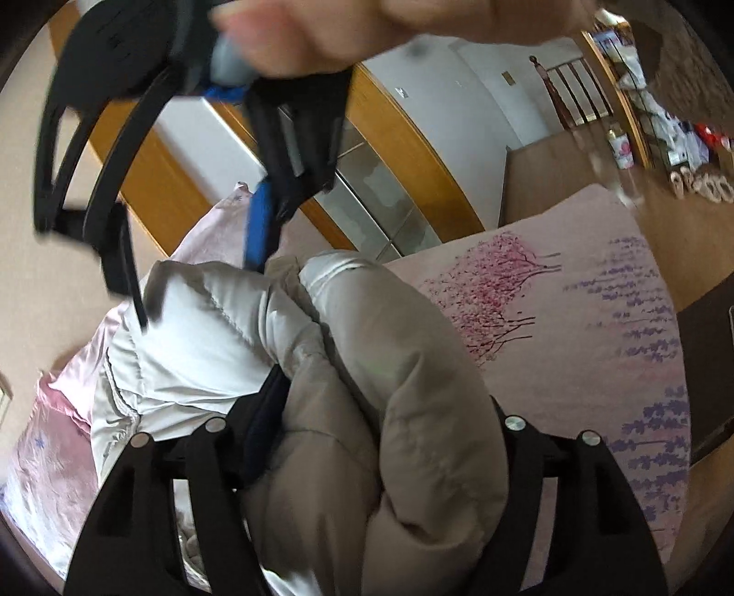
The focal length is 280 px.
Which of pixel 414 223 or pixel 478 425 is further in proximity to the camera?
pixel 414 223

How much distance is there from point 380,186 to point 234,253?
4.059 ft

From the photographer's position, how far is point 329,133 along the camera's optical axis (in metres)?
0.121

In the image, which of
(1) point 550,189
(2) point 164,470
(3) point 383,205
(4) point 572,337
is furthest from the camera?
(1) point 550,189

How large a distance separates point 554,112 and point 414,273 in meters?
4.405

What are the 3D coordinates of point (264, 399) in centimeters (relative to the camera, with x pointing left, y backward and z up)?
(3.3, -8.4, -3.3)

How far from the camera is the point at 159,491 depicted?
0.164 feet

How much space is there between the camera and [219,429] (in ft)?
0.226

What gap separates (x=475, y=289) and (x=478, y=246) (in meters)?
0.105

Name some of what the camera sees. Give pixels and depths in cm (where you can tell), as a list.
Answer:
- puffy coat (394, 413)
- bed (596, 321): 17.8 cm

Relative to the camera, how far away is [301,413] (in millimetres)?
82

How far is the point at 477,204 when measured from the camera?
160.0cm

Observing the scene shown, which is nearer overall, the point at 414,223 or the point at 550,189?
the point at 414,223

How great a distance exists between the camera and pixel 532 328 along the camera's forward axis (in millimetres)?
226

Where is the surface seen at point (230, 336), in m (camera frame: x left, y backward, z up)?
(0.063, -0.120, -0.017)

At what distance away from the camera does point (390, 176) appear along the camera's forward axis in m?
1.559

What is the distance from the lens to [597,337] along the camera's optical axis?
16.8 cm

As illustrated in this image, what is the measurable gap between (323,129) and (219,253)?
36.7 centimetres
